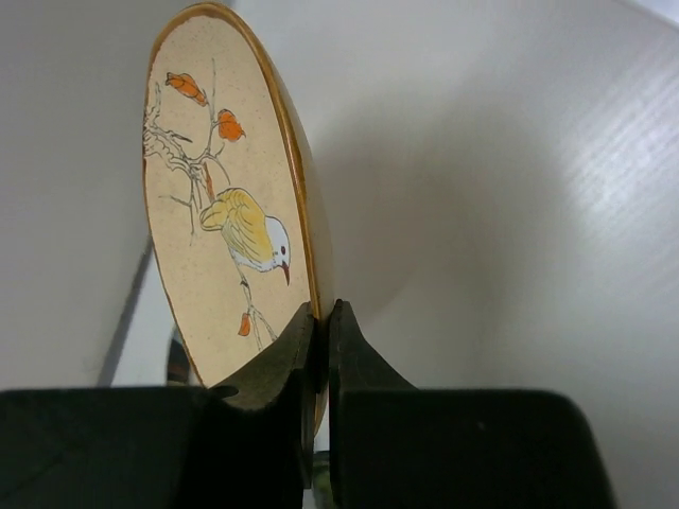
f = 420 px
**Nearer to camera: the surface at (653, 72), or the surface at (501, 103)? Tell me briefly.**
I'd say the surface at (653, 72).

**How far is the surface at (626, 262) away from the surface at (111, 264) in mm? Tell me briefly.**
roughly 599 millimetres

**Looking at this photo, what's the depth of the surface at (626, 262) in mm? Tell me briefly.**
Roughly 174 millimetres from the viewpoint.

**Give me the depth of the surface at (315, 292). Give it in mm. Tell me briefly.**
Approximately 128 millimetres.

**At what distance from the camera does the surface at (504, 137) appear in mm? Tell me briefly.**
Around 210 millimetres.

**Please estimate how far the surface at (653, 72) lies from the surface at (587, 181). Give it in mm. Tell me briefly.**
It comes to 47 millimetres.

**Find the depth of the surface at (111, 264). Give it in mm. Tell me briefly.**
The depth is 581 millimetres.

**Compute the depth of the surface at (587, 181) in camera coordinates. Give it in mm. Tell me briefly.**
Close to 183 millimetres.

